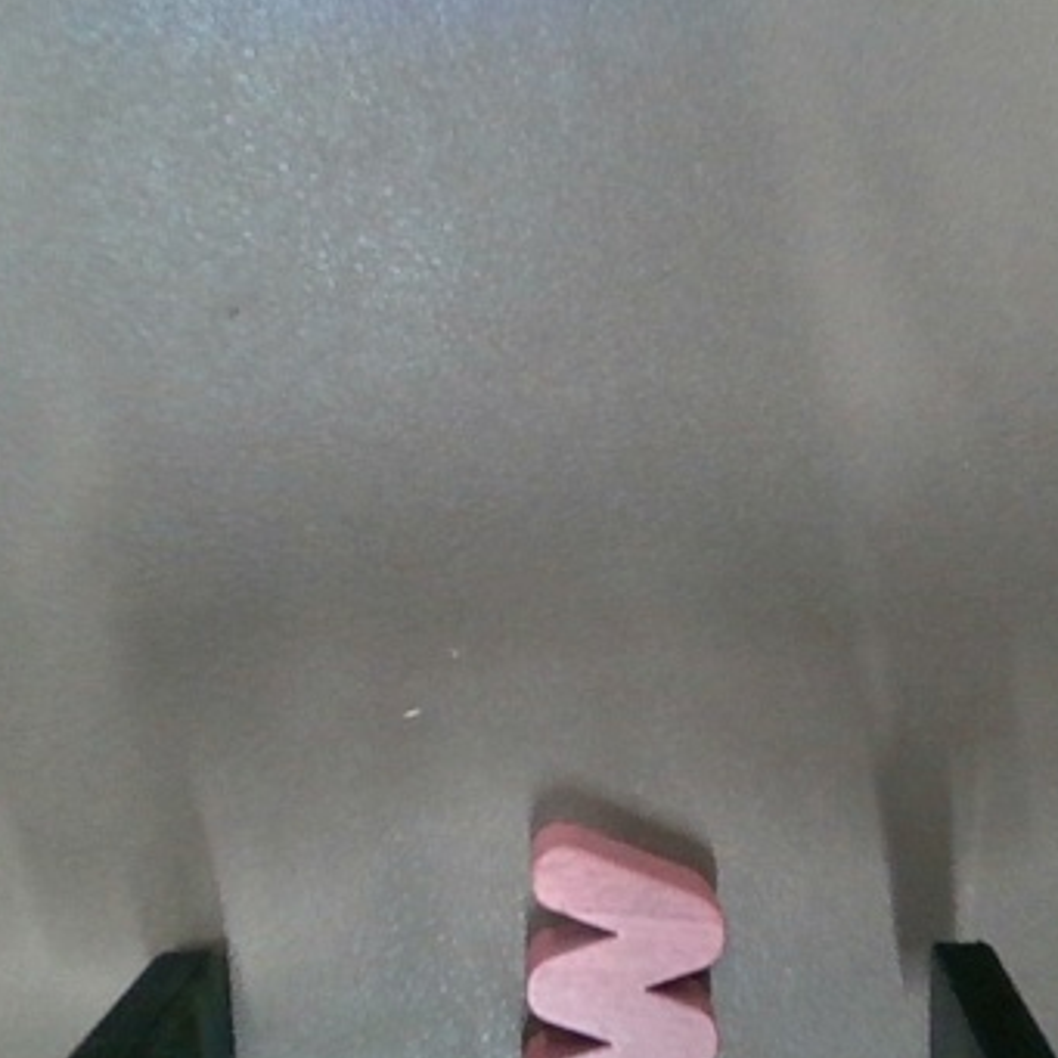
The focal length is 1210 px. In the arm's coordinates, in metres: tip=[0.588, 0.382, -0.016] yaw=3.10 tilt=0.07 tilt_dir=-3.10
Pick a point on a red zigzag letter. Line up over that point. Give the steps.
Red zigzag letter: pixel (625, 975)
Going straight down, the gripper lands at: (579, 963)
Gap right in the picture: about 0.006 m
Gap up in the picture: about 0.007 m
Picture right, in the arm's axes = (cos(yaw), sin(yaw)) = (cos(3.10), sin(3.10)) = (-0.999, 0.042)
Picture up, in the arm's axes = (-sin(yaw), cos(yaw)) = (-0.042, -0.999)
Move = gap right * picture right + gap up * picture up = 0.006 * (-0.999, 0.042) + 0.007 * (-0.042, -0.999) = (-0.006, -0.007) m
Target = tip + move = (0.588, 0.382) + (-0.006, -0.007) = (0.582, 0.375) m
Length of the move = sqrt((-0.006)^2 + (-0.007)^2) = 0.009 m
Already lined up (within 0.02 m)? 0.009 < 0.02, so yes
